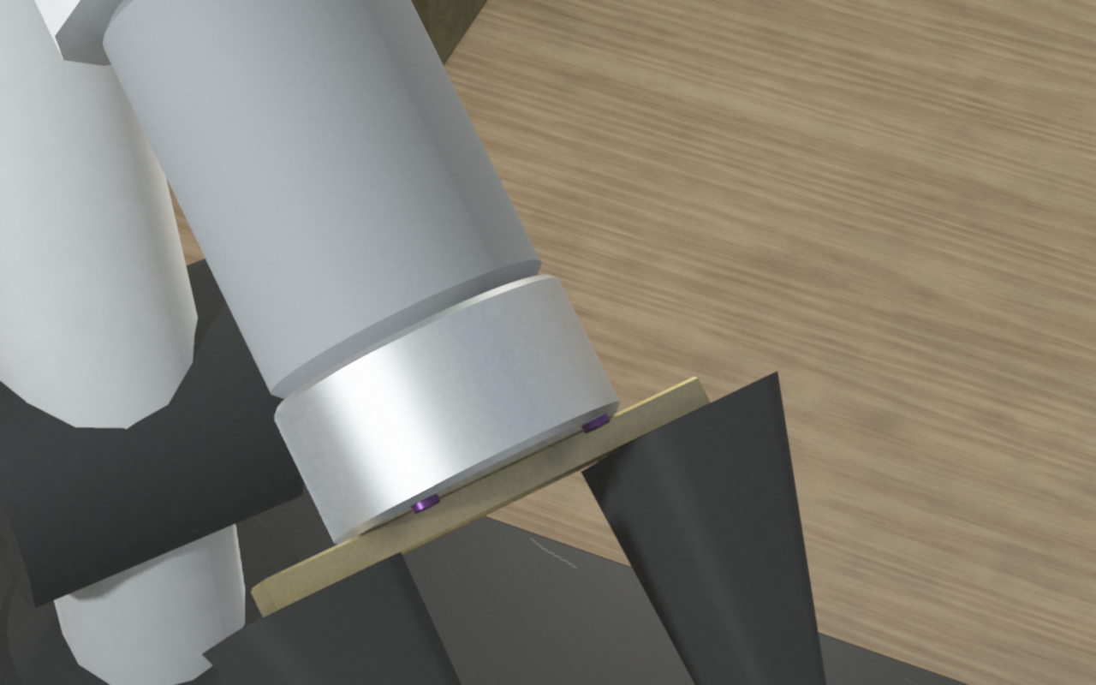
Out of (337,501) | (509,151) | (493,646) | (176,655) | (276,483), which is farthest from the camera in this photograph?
(509,151)

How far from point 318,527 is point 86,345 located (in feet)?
0.765

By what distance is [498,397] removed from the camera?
366 millimetres

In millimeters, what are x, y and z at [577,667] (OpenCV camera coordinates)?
(11, 124, 862)

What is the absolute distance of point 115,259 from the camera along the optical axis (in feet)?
2.212

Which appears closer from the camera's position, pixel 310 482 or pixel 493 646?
pixel 310 482

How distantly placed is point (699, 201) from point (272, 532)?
4.439ft

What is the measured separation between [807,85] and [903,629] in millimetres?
659

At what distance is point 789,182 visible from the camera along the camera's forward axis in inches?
86.30

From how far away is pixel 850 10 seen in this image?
2361 mm

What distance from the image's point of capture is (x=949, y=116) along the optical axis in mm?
2258

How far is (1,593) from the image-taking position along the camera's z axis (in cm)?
87.9

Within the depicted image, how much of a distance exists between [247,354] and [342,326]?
14.29 inches

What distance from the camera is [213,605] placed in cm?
79.5

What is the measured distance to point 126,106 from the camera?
65.6 cm

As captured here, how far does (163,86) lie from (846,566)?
1.565 metres

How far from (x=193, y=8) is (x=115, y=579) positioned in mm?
418

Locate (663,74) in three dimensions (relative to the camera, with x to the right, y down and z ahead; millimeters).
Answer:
(117, -273, 2292)

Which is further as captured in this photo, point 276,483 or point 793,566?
point 276,483

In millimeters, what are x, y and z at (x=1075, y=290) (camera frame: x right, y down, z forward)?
(494, -48, 2105)

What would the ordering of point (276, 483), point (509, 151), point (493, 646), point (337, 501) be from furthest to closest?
point (509, 151)
point (493, 646)
point (276, 483)
point (337, 501)

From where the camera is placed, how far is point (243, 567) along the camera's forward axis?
33.34 inches
